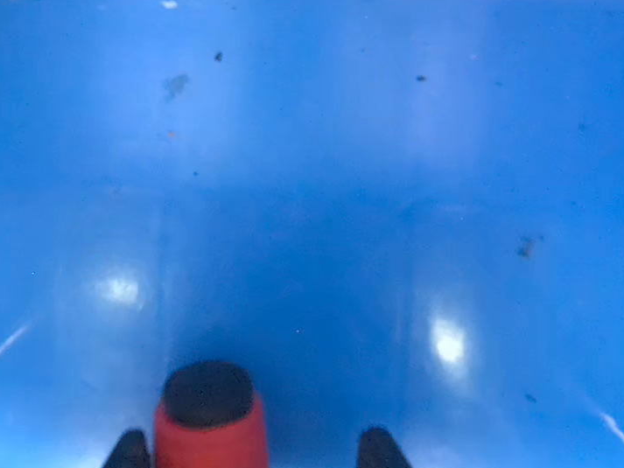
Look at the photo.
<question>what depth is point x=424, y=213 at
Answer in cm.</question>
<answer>Its depth is about 10.6 cm.</answer>
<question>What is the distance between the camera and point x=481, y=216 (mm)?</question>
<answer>107 mm from the camera.</answer>
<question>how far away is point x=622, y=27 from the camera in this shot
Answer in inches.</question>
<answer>3.9 in, roughly.</answer>
